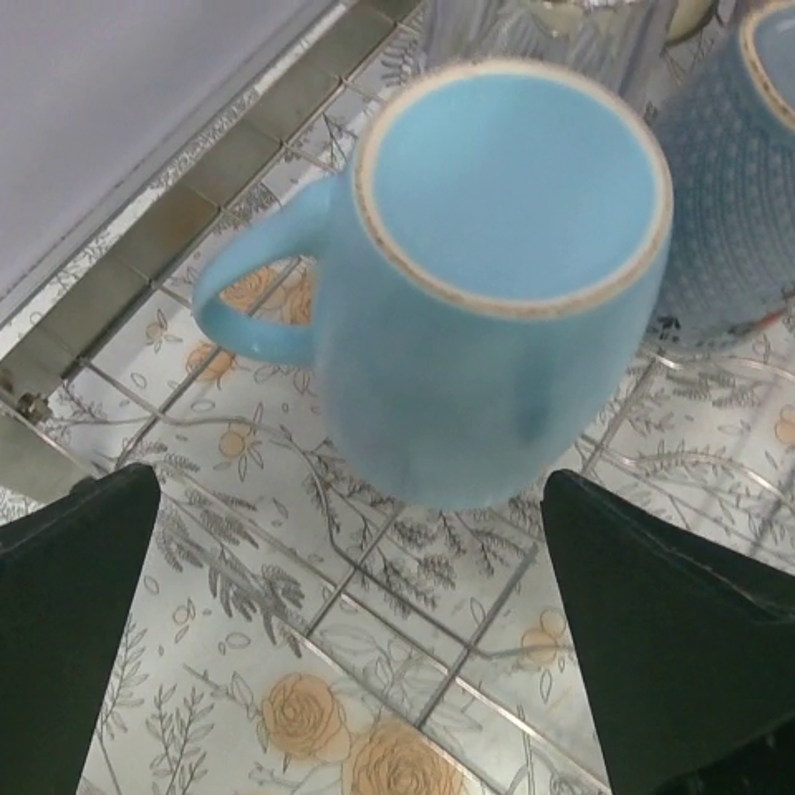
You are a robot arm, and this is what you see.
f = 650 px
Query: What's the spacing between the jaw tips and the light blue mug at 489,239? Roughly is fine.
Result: Estimated at 7 cm.
